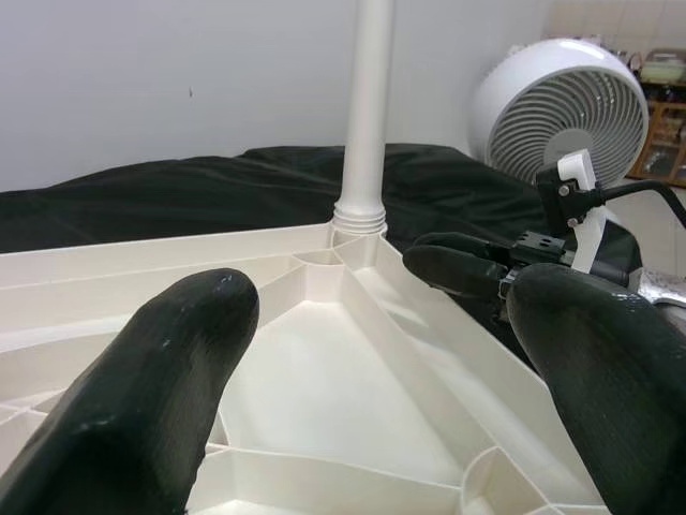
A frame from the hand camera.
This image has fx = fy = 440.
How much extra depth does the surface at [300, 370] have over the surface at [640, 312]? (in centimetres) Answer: 22 centimetres
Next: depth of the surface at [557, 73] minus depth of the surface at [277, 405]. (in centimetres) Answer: 35 centimetres
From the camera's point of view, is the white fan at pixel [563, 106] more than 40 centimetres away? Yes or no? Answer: yes
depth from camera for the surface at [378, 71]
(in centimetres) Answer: 35 centimetres
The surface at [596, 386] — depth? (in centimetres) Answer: 7 centimetres
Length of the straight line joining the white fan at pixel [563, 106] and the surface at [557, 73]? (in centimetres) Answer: 5 centimetres
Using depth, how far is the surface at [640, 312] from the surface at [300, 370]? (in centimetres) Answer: 24 centimetres
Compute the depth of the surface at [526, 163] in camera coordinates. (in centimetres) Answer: 70 centimetres
